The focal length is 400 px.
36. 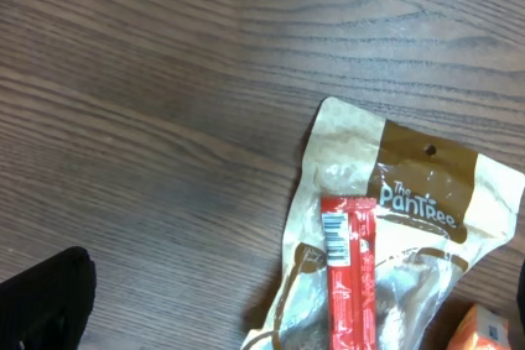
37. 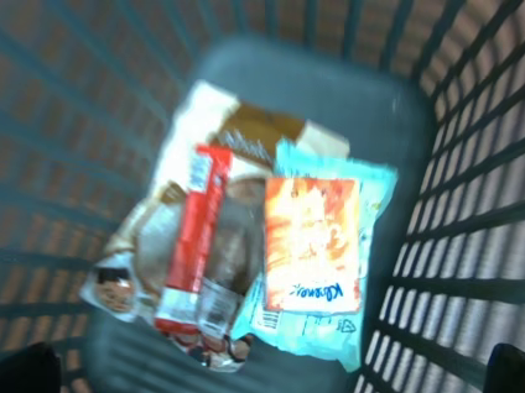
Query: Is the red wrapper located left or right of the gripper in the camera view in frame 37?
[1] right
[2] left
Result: [2]
